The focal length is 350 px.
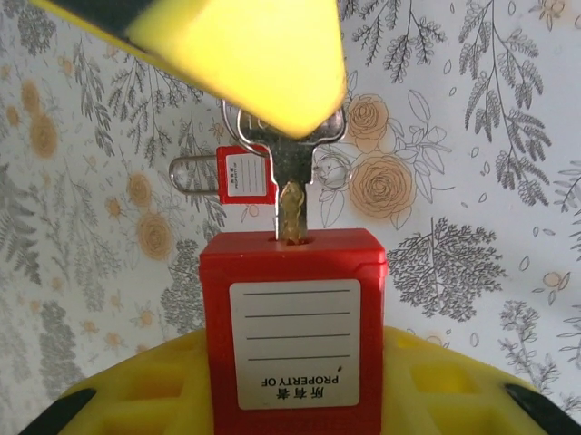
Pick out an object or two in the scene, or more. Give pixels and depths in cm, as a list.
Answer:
- thin brownish key (291, 204): 7.8 cm
- red padlock (291, 335): 7.2 cm
- floral table (472, 181): 19.0 cm

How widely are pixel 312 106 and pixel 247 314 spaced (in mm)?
44

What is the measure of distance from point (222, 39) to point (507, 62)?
17.8 cm

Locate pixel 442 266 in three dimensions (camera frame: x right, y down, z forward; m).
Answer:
(0.085, 0.028, 0.202)

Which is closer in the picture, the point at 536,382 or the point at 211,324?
the point at 211,324

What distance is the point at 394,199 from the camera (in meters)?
0.21

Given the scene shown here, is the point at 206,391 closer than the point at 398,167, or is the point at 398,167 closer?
the point at 206,391

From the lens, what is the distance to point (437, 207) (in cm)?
19.9

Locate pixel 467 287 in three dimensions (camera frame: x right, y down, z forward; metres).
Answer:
(0.098, 0.039, 0.197)

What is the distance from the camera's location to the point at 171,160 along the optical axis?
0.28 meters

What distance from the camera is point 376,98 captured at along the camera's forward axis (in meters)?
0.21

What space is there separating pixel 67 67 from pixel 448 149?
0.34 m

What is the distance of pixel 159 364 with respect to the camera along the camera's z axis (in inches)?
2.87

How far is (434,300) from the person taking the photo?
0.676 feet

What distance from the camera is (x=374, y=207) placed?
21.5 centimetres

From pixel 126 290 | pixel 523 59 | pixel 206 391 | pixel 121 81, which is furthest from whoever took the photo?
pixel 126 290

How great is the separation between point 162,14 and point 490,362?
8.87 inches

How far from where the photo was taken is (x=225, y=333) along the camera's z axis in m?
0.07
